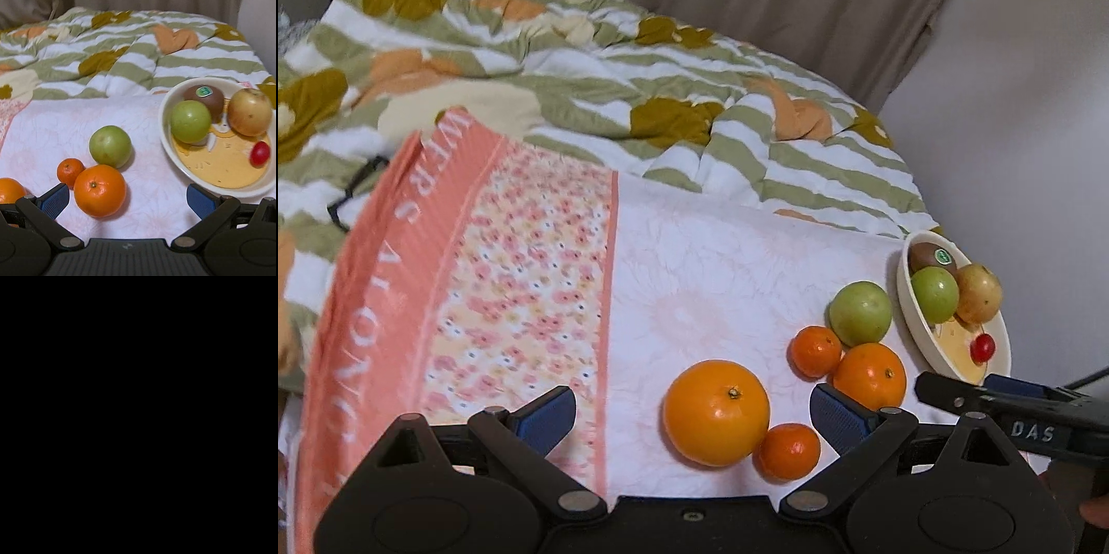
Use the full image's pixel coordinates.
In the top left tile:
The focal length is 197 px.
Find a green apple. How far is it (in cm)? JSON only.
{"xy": [110, 147], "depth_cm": 22.4}
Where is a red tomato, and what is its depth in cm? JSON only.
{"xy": [260, 153], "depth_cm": 21.7}
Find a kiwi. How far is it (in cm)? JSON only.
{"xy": [204, 97], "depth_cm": 25.3}
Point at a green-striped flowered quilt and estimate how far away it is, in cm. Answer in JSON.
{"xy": [98, 57], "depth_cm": 68.0}
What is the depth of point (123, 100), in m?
0.333
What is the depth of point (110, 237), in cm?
20.2
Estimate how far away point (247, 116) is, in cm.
22.5
